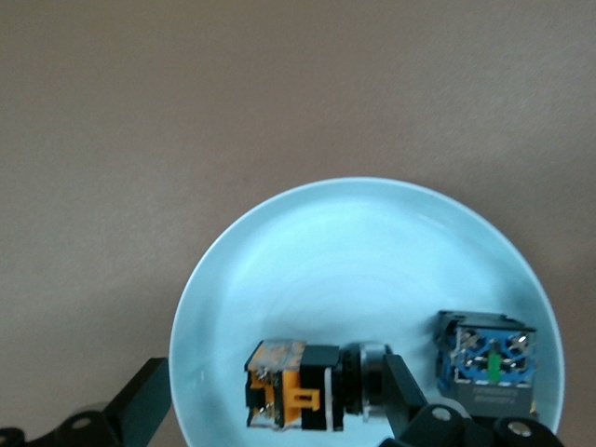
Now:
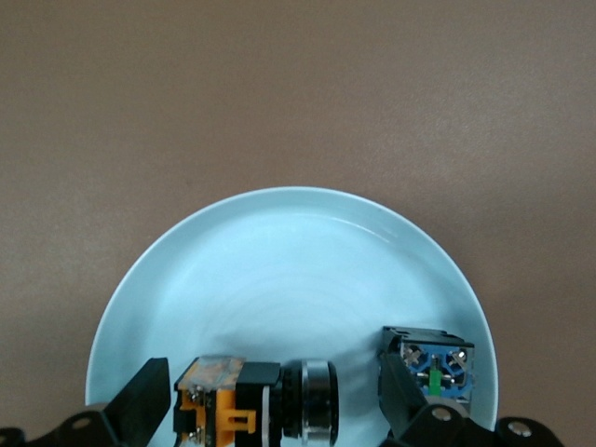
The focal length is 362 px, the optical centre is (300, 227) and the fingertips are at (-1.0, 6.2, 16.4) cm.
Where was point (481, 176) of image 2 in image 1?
[542, 153]
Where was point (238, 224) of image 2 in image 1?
[294, 216]
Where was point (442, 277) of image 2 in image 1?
[501, 261]
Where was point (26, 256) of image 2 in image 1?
[112, 252]
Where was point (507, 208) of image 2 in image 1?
[572, 185]
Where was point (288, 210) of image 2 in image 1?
[340, 201]
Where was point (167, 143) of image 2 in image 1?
[223, 143]
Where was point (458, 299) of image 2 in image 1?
[518, 283]
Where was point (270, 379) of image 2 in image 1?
[331, 361]
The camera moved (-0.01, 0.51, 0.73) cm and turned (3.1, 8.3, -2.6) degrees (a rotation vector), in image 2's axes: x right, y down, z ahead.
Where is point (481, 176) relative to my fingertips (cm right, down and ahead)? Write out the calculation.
Match in image 1: (542, 153)
Lens distortion: small
Without the rotation = (542, 153) rotated by (-3.1, -8.3, 2.6) degrees = (473, 187)
Shift in y = 187 - 176 = 11 px
Pixels from centre = 187 - 227 = -40 px
Depth = (focal length * move down - pixels from centre * move ahead) / shift = (362 * 0.51 - (-40) * 0.73) / 11 = (184.62 - (-29.2)) / 11 = 213.82 / 11 = 19.4 cm
Right of the camera = (x - centre x) * depth / focal length = (481 - 300) * 19.4 / 362 = 9.7 cm
Down from the camera = (y - centre y) * depth / focal length = (176 - 227) * 19.4 / 362 = -2.7 cm
From the fingertips = (right, down, depth) - fingertips = (9.7, -2.7, 19.4) - (-1.0, 6.2, 16.4) = (10.7, -8.9, 3.0) cm
Is that point where the fingertips would close? no
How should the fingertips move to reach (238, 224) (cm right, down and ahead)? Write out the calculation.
Match in image 1: (294, 216)
Lens distortion: small
Without the rotation = (294, 216) rotated by (-3.1, -8.3, 2.6) degrees = (241, 234)
Shift in y = 234 - 224 = 10 px
Pixels from centre = 234 - 227 = 7 px
Depth = (focal length * move down - pixels from centre * move ahead) / shift = (362 * 0.51 - 7 * 0.73) / 10 = (184.62 - 5.11) / 10 = 179.51 / 10 = 18.0 cm
Right of the camera = (x - centre x) * depth / focal length = (238 - 300) * 18.0 / 362 = -3.1 cm
Down from the camera = (y - centre y) * depth / focal length = (224 - 227) * 18.0 / 362 = -0.1 cm
From the fingertips = (right, down, depth) - fingertips = (-3.1, -0.1, 18.0) - (-1.0, 6.2, 16.4) = (-2.1, -6.3, 1.6) cm
Is that point where the fingertips would close? no
